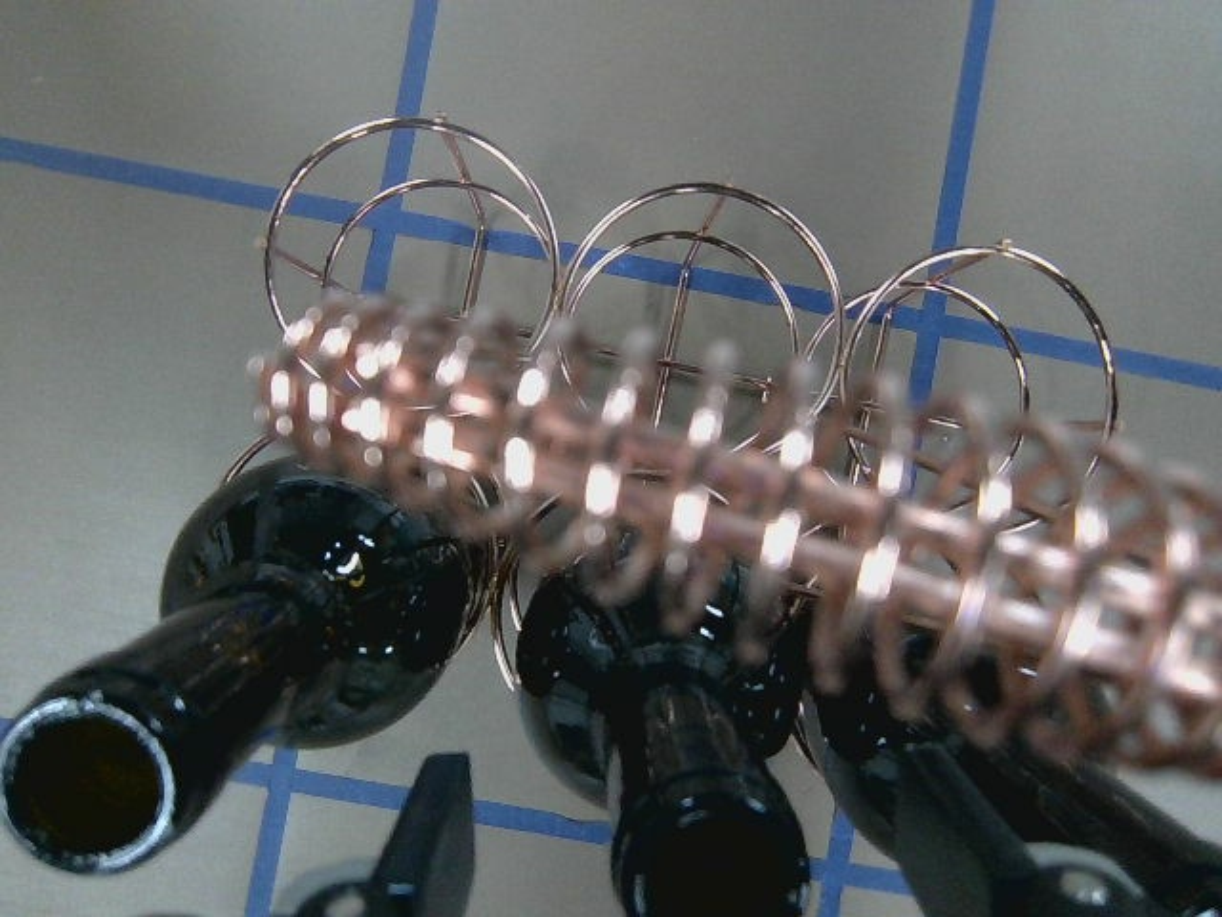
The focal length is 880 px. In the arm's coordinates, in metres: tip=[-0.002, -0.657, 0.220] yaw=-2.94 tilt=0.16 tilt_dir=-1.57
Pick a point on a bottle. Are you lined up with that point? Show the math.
Bottle: pixel (319, 600)
Spot straight below the gripper: (682, 785)
Gap right in the picture ≈ -0.073 m
Gap up in the picture ≈ 0.032 m
Picture right, in the arm's axes = (cos(yaw), sin(yaw)) = (cos(-2.94), sin(-2.94)) = (-0.980, -0.200)
Picture up, in the arm's axes = (-sin(yaw), cos(yaw)) = (0.200, -0.980)
Move = gap right * picture right + gap up * picture up = -0.073 * (-0.980, -0.200) + 0.032 * (0.200, -0.980) = (0.078, -0.017) m
Goal = tip + move = (-0.002, -0.657) + (0.078, -0.017) = (0.076, -0.674) m
Distance to move = sqrt(0.078^2 + (-0.017)^2) = 0.080 m
Lined up (within 0.02 m)? 0.080 >= 0.02, so no
